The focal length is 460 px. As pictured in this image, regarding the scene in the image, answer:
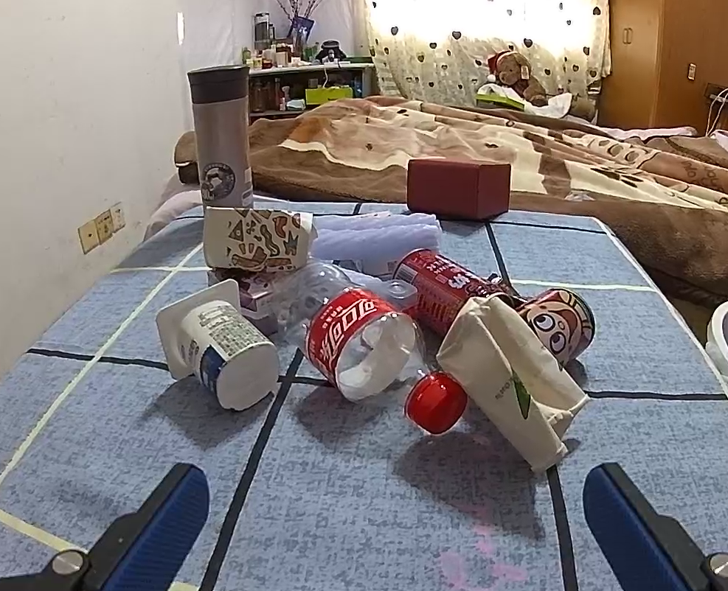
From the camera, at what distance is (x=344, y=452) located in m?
0.233

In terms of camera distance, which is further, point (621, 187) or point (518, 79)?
point (518, 79)

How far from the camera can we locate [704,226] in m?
0.690

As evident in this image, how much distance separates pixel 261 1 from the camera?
2.313 meters

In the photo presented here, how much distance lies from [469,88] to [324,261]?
2.598 meters

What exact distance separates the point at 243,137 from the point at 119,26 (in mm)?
1296

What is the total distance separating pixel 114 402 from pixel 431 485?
21.0 centimetres

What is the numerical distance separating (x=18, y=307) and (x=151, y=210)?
28.81 inches

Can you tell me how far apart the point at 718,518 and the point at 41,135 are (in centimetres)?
153.3

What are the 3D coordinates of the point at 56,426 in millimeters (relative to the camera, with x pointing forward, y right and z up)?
(244, -208, -81)

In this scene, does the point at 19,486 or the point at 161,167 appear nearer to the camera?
the point at 19,486

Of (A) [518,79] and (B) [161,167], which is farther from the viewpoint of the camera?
(A) [518,79]

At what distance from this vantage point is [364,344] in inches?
9.83

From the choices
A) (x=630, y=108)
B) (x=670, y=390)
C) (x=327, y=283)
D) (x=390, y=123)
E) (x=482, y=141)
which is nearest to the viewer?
(x=670, y=390)

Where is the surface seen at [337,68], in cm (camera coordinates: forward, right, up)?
(229.1, -16.1, 125.5)

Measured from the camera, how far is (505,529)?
0.185 metres

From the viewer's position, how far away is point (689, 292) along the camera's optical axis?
0.678m

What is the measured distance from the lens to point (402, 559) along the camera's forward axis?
6.87 inches

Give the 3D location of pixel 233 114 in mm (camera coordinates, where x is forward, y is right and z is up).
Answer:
(482, -152, 211)

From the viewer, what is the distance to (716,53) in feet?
4.922

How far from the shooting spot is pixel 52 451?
0.736 feet

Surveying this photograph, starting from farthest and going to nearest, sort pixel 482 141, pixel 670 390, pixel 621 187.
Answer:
pixel 482 141 > pixel 621 187 > pixel 670 390

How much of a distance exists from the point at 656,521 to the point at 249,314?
0.293 m
